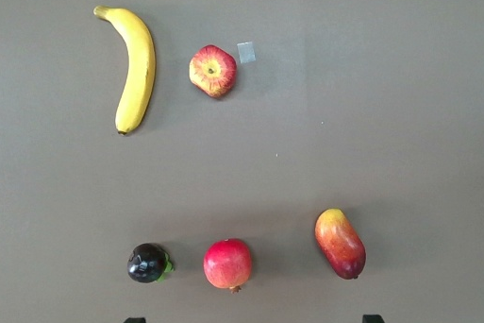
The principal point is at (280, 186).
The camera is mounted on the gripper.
(1) Compute the position of the banana relative to the camera in millimeters. Axis convention: x right, y down, z forward.
Solution: (-223, -127, 554)
(2) In millimeters, what is the displacement from the camera's optical center to the apple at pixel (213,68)? Use the axes x right, y down, z forward.
Solution: (-95, -169, 523)
